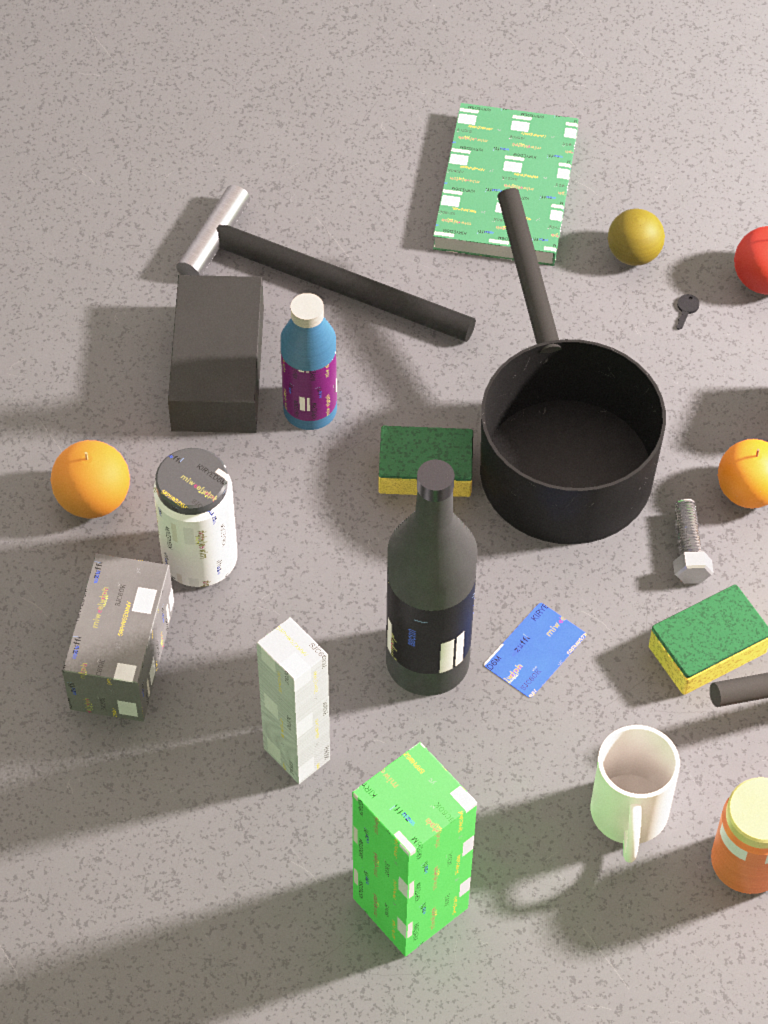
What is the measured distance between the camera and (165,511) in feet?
7.366

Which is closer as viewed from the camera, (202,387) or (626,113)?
(202,387)

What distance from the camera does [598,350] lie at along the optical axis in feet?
7.811

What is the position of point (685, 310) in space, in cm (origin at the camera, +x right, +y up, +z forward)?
(29.8, 19.9, 251.3)

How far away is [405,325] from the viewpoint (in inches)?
98.63

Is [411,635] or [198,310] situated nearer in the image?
[411,635]

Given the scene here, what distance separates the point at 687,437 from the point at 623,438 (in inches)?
2.45

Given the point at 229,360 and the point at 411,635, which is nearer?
the point at 411,635

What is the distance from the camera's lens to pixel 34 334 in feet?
8.189

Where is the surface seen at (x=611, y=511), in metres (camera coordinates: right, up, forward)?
(0.209, 0.000, 2.333)

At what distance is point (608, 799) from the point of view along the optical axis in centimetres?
215.4

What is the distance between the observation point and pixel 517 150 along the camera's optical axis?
2601 mm

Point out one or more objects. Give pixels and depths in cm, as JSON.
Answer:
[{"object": "box", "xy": [118, 637], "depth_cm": 222.8}, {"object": "hammer", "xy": [310, 269], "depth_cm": 251.3}]

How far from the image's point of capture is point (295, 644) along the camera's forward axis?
2091 mm

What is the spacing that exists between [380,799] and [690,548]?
0.485 metres

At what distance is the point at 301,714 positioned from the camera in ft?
6.992

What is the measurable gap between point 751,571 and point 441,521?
404 millimetres

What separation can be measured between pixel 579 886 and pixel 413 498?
1.380 feet
